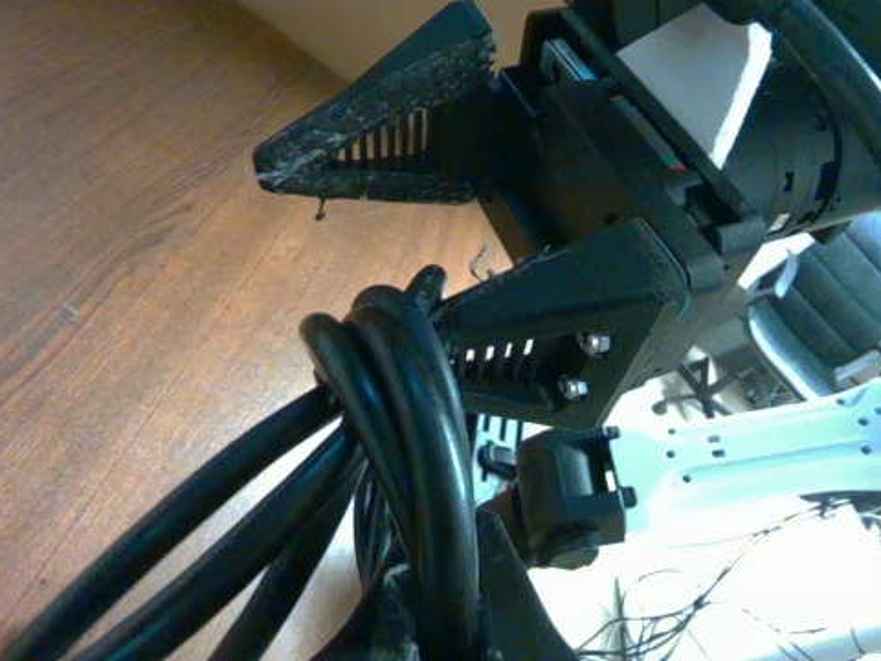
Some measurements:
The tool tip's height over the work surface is 13.1 inches.
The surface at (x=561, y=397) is 12.6 inches above the work surface.
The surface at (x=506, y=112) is 13.3 inches above the work surface.
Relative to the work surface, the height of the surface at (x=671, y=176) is 14.7 inches.
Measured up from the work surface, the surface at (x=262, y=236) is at 0.0 inches.
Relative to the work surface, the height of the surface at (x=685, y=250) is 14.5 inches.
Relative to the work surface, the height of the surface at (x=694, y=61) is 15.4 inches.
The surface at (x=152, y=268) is 0.0 inches above the work surface.
